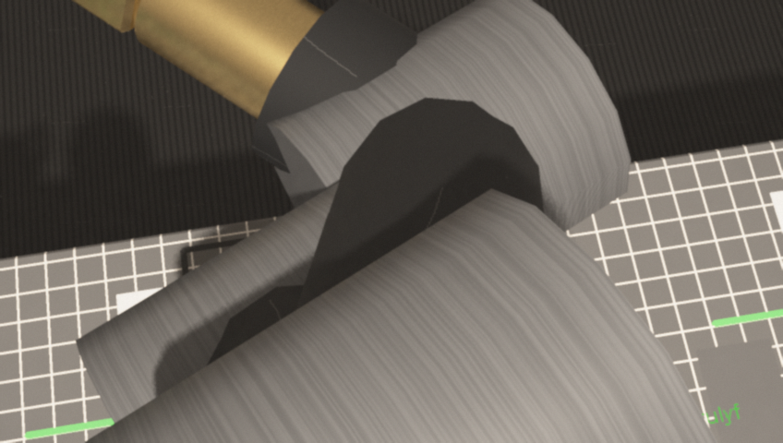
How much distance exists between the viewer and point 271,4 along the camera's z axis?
1.531 feet

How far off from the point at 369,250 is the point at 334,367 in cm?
7.8

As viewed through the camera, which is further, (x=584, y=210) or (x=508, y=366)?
(x=584, y=210)

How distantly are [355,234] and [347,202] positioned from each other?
0.122 feet

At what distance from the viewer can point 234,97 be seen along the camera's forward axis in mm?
477

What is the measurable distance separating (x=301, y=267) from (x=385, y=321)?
0.12 meters

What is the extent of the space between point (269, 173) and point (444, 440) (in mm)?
1453

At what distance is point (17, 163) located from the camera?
1.67m

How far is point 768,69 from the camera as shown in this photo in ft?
5.67

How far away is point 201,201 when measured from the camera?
164.8cm

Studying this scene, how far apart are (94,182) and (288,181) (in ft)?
4.06

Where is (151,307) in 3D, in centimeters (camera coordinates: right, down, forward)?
(-8.0, 2.9, 37.7)

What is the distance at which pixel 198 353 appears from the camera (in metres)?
0.35

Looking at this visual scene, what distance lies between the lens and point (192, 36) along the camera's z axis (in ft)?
1.53

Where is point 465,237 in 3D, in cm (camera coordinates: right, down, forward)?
(1.7, 0.4, 26.1)

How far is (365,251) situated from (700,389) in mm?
326

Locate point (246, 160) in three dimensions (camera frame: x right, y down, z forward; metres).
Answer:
(-0.214, -0.091, 1.673)

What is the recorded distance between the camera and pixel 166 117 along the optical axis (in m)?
1.70

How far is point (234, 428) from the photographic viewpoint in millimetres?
237

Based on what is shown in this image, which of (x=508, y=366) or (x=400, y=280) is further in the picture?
(x=400, y=280)

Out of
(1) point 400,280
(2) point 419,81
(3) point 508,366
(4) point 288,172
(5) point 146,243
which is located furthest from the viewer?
(5) point 146,243

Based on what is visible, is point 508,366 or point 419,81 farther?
point 419,81

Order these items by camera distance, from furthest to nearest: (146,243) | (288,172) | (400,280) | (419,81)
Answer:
(146,243), (288,172), (419,81), (400,280)
